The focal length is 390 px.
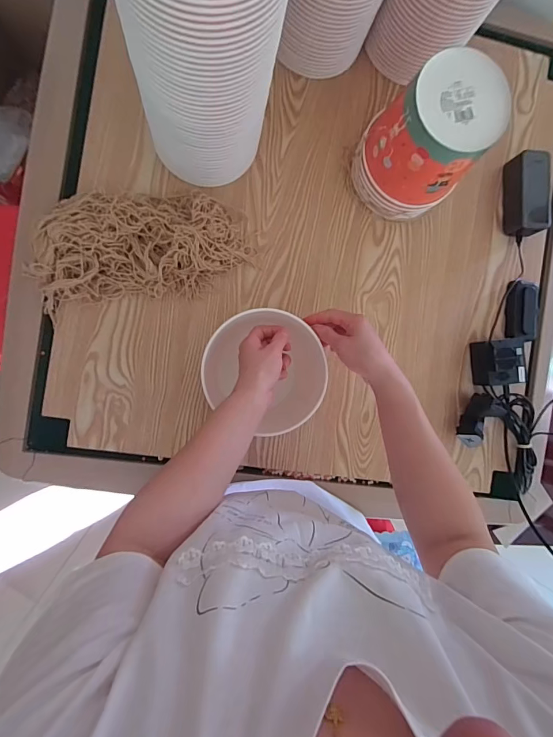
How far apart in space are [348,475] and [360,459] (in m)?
0.03

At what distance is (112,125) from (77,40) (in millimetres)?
139

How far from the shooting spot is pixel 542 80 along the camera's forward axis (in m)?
0.72

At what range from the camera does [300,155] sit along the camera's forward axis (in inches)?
25.61

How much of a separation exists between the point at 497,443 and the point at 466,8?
66.9 centimetres

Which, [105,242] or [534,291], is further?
[534,291]

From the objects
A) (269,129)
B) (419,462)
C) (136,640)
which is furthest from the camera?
(269,129)

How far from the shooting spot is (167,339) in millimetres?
622

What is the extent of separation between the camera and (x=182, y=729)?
198 millimetres

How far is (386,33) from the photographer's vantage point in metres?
0.61

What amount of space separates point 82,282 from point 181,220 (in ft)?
0.55

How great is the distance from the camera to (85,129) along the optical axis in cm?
60.3

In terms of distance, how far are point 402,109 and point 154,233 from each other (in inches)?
14.72

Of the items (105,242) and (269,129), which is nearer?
(105,242)

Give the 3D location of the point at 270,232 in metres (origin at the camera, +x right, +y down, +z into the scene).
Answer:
(-0.010, -0.222, 0.645)

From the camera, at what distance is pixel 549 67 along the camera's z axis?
2.342ft

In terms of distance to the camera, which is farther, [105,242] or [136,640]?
[105,242]

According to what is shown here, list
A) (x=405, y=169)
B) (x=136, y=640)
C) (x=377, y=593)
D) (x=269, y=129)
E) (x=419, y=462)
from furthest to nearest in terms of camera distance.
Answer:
1. (x=269, y=129)
2. (x=405, y=169)
3. (x=419, y=462)
4. (x=377, y=593)
5. (x=136, y=640)

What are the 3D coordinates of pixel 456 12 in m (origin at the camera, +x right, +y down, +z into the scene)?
(0.257, -0.509, 0.564)

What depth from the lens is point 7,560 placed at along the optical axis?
1508 mm

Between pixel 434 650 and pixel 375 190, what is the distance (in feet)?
1.97

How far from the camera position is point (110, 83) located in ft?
1.98

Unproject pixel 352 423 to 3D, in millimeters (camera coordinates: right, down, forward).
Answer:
(130, 94, 671)
